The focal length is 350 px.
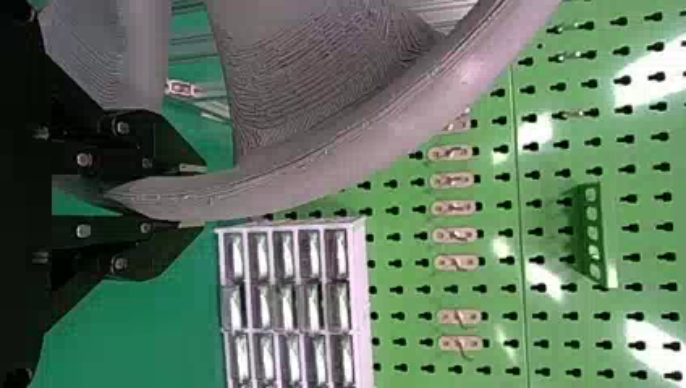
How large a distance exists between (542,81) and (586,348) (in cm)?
34.8

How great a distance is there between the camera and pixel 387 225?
48.9 cm

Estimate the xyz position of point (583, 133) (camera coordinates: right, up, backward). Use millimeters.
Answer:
(303, 81, -440)

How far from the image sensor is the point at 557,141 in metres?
0.45

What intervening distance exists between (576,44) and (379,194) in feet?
1.04

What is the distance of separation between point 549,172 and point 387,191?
21.0cm

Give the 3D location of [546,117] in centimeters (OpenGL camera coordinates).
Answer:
(26.0, 10.4, -44.8)

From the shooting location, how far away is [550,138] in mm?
447

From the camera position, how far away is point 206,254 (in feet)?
1.60

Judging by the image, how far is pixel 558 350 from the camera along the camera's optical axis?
1.473 feet

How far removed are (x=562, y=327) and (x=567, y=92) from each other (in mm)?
303

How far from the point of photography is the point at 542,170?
45.0 cm

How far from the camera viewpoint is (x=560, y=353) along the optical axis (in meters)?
0.45

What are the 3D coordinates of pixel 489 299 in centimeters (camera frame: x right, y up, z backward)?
(19.3, -13.8, -46.5)

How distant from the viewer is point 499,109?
459 mm

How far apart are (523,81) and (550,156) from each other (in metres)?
0.10

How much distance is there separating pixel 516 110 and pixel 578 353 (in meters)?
0.32

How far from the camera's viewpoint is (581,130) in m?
0.44
